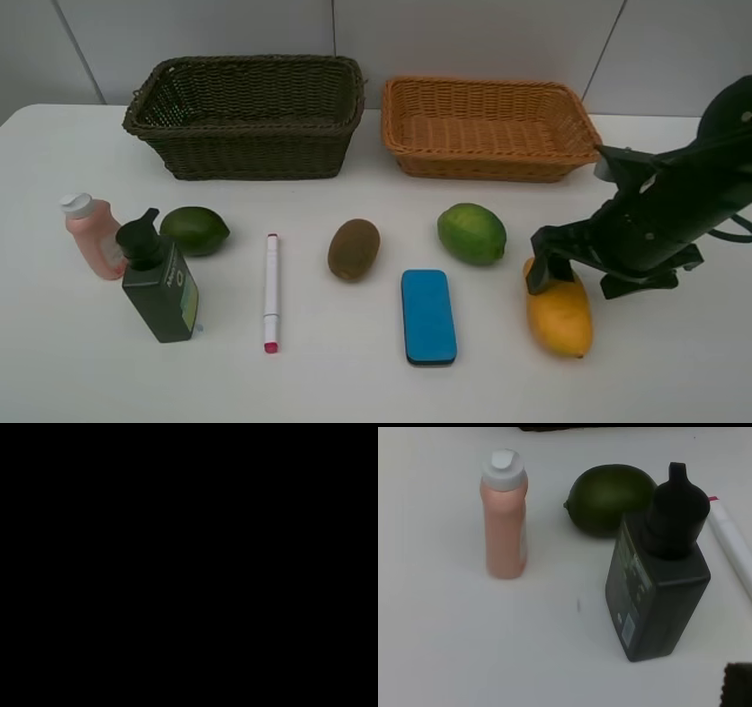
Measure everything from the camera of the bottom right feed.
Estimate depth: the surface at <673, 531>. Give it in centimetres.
30.3
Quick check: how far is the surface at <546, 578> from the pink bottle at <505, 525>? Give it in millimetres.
77
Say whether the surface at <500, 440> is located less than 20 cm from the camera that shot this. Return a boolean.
False
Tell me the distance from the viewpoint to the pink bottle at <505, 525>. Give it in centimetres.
37.8
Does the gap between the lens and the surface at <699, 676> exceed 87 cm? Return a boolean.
False
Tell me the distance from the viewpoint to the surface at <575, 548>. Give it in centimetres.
45.9
